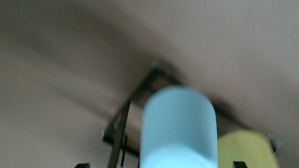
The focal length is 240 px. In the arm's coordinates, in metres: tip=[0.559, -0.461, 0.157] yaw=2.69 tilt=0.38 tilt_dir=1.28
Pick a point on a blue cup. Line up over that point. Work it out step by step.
Blue cup: at (180, 148)
Where the gripper would land: (162, 154)
Gap right in the image ≈ 0.012 m
Gap up in the image ≈ 0.005 m
Image right, in the arm's axes = (cos(yaw), sin(yaw)) = (cos(2.69), sin(2.69)) = (-0.900, 0.436)
Image up, in the arm's axes = (-sin(yaw), cos(yaw)) = (-0.436, -0.900)
Move = gap right * image right + gap up * image up = 0.012 * (-0.900, 0.436) + 0.005 * (-0.436, -0.900) = (-0.013, 0.001) m
New position = tip + move = (0.559, -0.461) + (-0.013, 0.001) = (0.546, -0.460) m
Length of the move = sqrt((-0.013)^2 + 0.001^2) = 0.013 m
Lined up before the move (within 0.02 m)? 0.013 < 0.02, so yes
